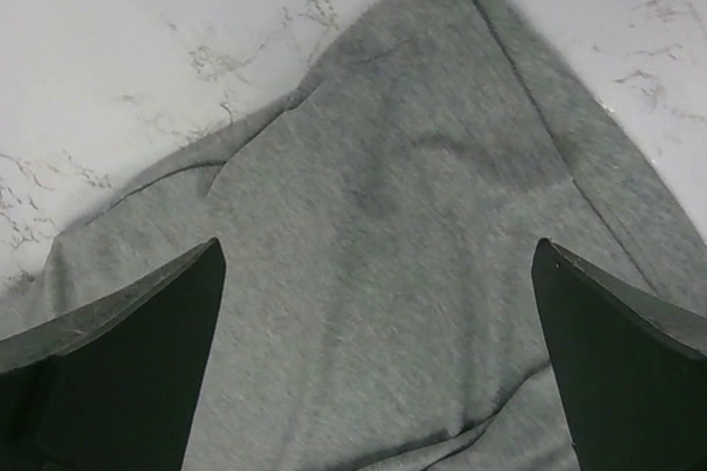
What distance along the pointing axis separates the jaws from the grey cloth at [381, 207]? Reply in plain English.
Looking down the gripper's axis, the fingertips are behind the grey cloth at [381, 207] by 9.2 centimetres.

